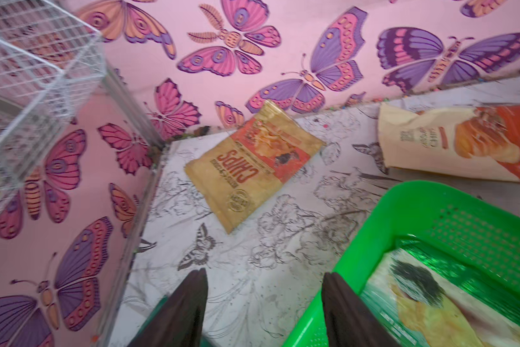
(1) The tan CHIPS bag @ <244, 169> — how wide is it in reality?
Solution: About 0.281 metres across.
